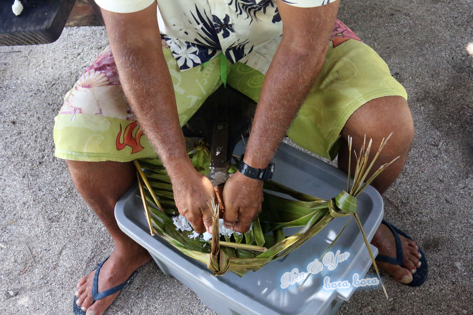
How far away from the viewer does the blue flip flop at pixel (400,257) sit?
111.5 centimeters.
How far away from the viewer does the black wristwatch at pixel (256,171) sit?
90.6 centimeters.
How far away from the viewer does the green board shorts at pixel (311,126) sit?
100.4 centimeters.
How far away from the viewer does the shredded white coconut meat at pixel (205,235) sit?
94.8 centimeters.
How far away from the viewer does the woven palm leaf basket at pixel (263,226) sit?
99.6 centimeters.
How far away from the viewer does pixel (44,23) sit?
114.8 centimeters.
